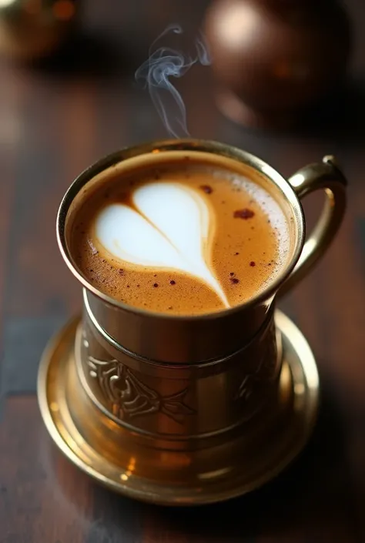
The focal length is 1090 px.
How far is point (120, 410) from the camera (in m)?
0.403
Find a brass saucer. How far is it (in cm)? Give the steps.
Pixel: (204, 488)
Endpoints: (47, 428), (313, 426)
Size in pixels = √((313 - 47)² + (428 - 426)²) = 266 px
Actual size ≈ 10.2 cm
Distance = focal length · actual size / size in pixels = 1090 · 10.2 / 266 = 41.8 cm
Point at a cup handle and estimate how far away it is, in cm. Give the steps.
Pixel: (326, 217)
Endpoints: (285, 293), (331, 155)
Size in pixels = √((331 - 285)² + (293 - 155)²) = 145 px
Actual size ≈ 5.5 cm
Distance = focal length · actual size / size in pixels = 1090 · 5.5 / 145 = 41.3 cm
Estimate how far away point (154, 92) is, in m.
0.572
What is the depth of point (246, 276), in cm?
38.9
